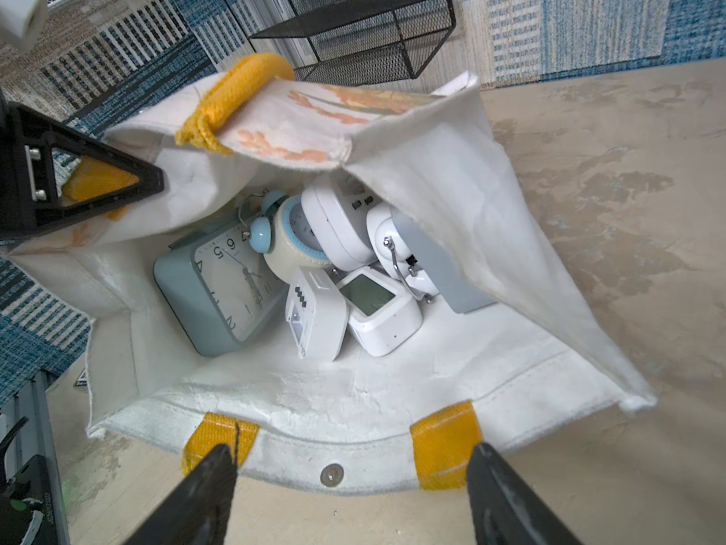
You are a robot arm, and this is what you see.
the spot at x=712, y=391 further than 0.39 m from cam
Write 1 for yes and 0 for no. 0
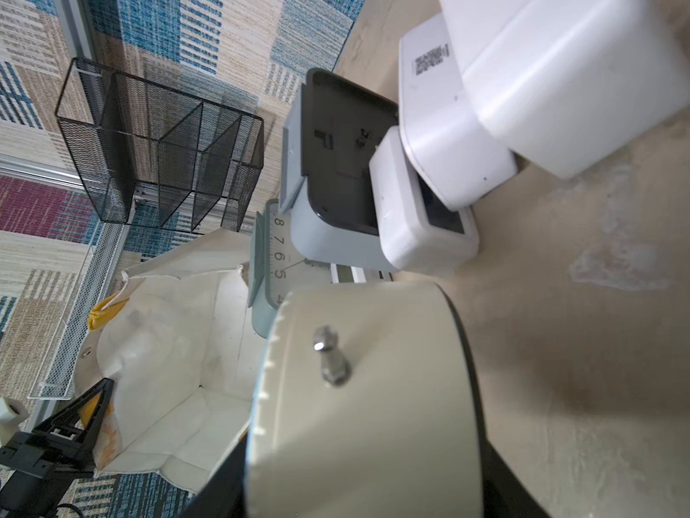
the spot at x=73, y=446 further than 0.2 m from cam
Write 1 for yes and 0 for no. 1
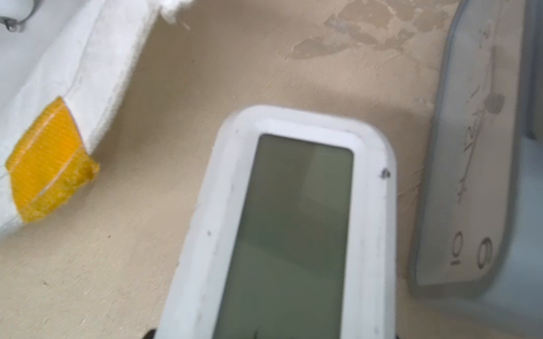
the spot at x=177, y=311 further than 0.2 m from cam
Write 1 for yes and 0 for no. 0
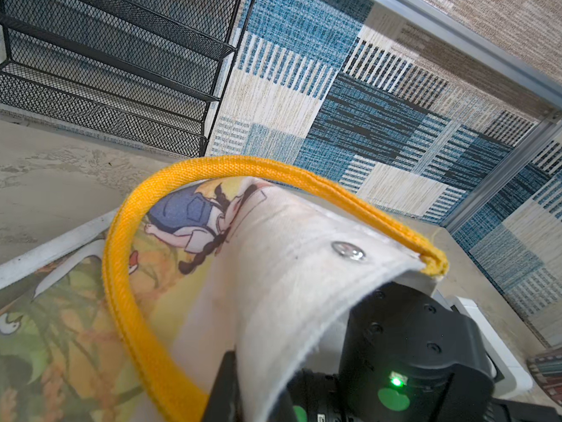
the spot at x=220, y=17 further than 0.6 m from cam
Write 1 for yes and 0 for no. 0
